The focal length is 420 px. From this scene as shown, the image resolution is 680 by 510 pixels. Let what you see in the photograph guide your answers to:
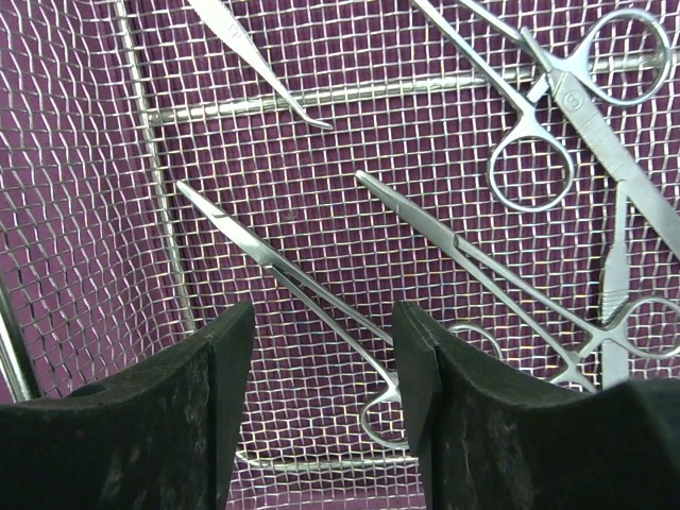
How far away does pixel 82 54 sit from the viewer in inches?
5.40

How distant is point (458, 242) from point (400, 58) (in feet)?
0.219

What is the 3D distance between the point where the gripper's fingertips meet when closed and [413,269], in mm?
39

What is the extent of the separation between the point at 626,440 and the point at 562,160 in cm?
13.2

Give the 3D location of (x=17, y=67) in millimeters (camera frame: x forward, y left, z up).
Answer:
(113, 88, 52)

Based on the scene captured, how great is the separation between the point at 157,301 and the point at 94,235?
0.039 meters

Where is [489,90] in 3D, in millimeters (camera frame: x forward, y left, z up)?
(142, -50, 57)

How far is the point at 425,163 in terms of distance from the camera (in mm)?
150

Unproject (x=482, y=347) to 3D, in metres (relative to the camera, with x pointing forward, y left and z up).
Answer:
(0.169, -0.057, -0.037)

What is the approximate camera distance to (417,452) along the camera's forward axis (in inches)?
4.17

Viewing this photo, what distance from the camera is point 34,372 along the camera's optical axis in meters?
0.109

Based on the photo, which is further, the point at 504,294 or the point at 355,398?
the point at 355,398

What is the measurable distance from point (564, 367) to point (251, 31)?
6.75 inches

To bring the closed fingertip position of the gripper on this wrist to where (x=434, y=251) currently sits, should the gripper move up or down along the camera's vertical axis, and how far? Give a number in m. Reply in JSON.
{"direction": "up", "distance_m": 0.020}

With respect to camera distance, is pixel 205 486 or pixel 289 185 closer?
pixel 205 486

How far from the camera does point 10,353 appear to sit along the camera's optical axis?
0.334 feet

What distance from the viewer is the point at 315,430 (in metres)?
0.184

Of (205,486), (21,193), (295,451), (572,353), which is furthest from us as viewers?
(295,451)

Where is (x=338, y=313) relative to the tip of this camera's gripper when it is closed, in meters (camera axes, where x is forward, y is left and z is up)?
(0.018, -0.005, -0.005)

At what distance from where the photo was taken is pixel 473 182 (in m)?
0.152

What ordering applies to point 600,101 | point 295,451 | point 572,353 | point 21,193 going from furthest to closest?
point 295,451, point 572,353, point 600,101, point 21,193

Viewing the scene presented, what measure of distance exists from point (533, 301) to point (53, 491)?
15.7cm

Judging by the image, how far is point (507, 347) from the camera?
168mm

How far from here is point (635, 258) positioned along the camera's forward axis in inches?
6.14

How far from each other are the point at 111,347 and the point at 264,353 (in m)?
0.057

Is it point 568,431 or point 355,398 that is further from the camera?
point 355,398

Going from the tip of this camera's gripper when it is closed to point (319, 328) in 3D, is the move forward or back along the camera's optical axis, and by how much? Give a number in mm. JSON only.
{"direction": "forward", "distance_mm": 21}
